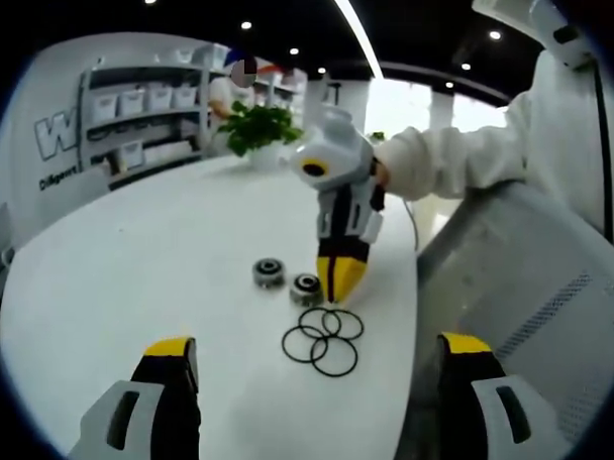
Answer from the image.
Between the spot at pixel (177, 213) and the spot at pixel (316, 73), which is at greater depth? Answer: The spot at pixel (316, 73).
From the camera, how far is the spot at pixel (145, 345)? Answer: About 15.2cm.
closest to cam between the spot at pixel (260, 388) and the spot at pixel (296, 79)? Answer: The spot at pixel (260, 388).
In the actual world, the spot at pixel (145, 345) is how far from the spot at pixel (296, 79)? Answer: About 494.2cm.
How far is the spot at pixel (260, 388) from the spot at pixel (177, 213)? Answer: About 44.7cm.
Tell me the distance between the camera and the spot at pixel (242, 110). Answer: About 79.4cm.
